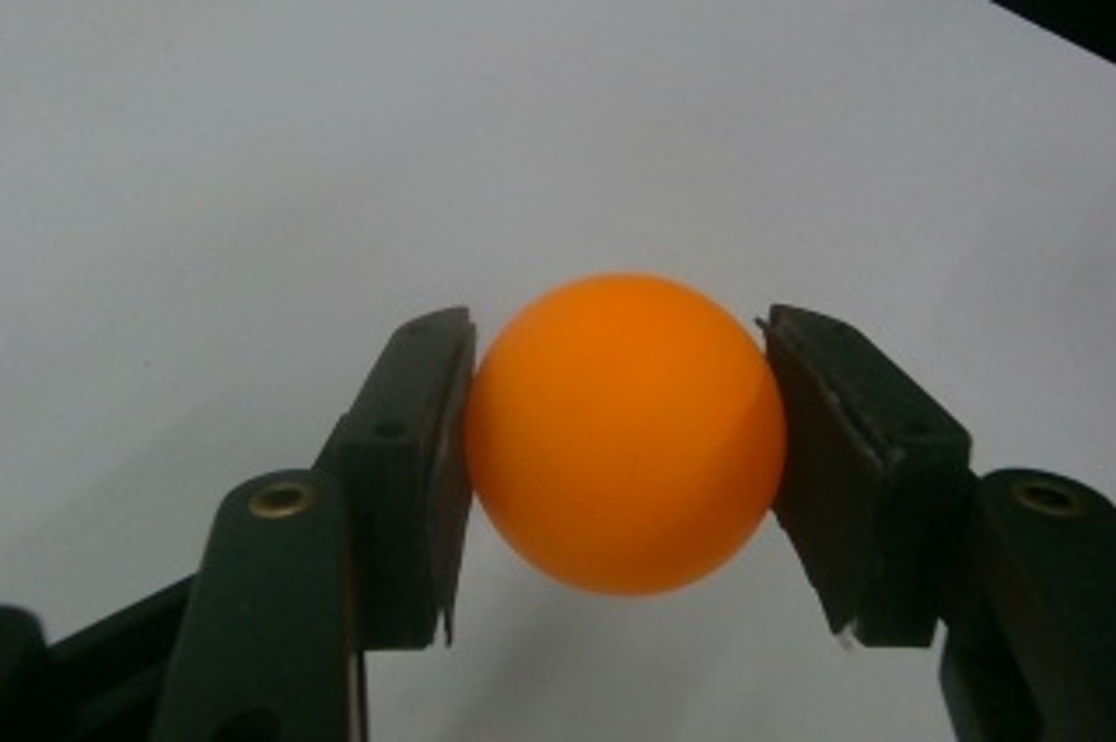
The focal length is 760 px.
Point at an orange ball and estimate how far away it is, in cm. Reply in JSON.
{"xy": [624, 435], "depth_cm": 7.3}
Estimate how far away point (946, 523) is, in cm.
6.7
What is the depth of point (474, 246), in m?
0.20
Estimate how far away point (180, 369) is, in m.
0.17
